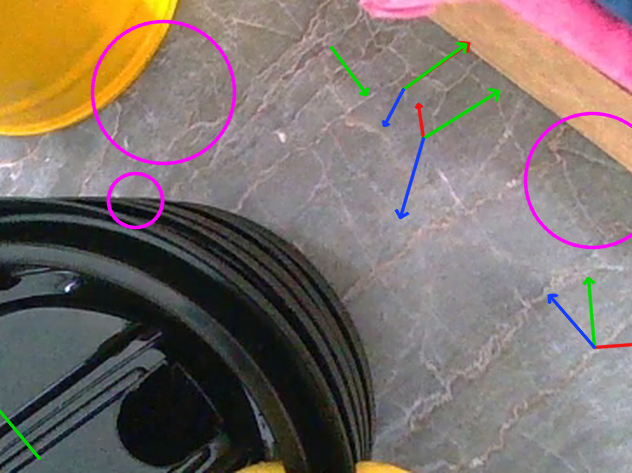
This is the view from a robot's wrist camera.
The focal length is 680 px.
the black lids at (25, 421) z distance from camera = 10.6 cm
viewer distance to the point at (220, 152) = 17.7 cm
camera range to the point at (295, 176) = 17.1 cm
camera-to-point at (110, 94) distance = 18.2 cm
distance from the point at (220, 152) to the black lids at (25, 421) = 8.9 cm
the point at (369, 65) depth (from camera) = 16.9 cm
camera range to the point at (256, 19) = 17.7 cm
